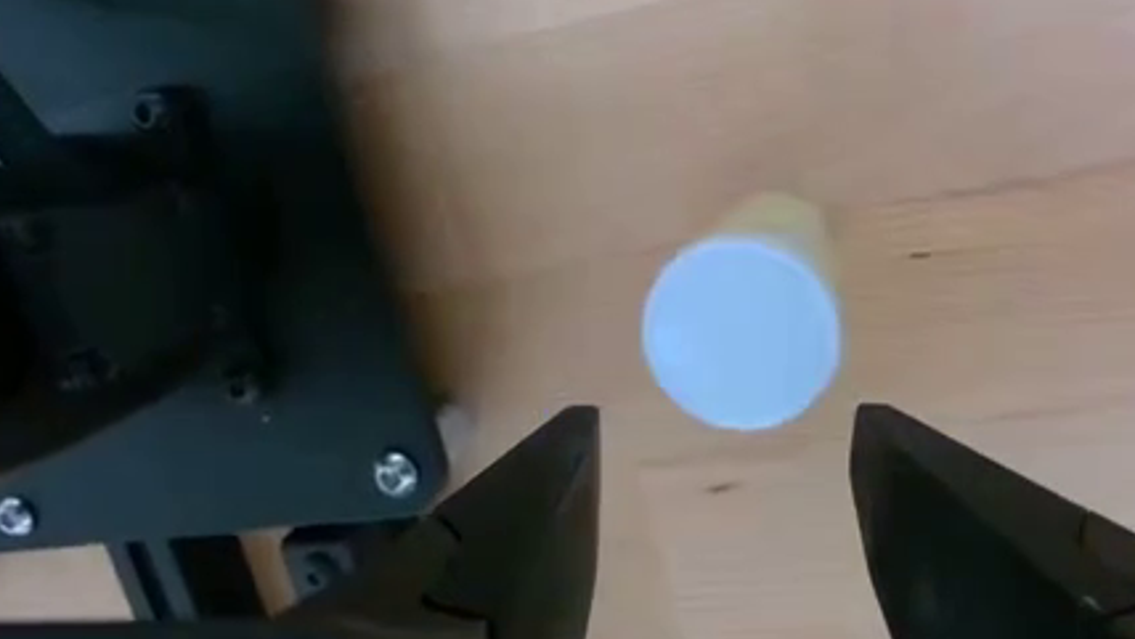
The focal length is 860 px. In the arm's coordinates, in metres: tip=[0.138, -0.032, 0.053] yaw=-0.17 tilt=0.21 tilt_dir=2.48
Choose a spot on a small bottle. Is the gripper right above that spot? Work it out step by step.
Small bottle: pixel (743, 324)
Going straight down, the gripper lands at: (724, 434)
Gap right in the image ≈ 0.002 m
Gap up in the image ≈ 0.016 m
Image right, in the arm's axes = (cos(yaw), sin(yaw)) = (cos(-0.17), sin(-0.17)) = (0.986, -0.169)
Image up, in the arm's axes = (-sin(yaw), cos(yaw)) = (0.169, 0.986)
Move = gap right · image right + gap up · image up = 0.002 · (0.986, -0.169) + 0.016 · (0.169, 0.986) = (0.005, 0.015) m
Goal = tip + move = (0.138, -0.032) + (0.005, 0.015) = (0.143, -0.017) m
Distance to move = √(0.005² + 0.015²) = 0.016 m
Lined up (within 0.02 m)? 0.016 < 0.02, so yes
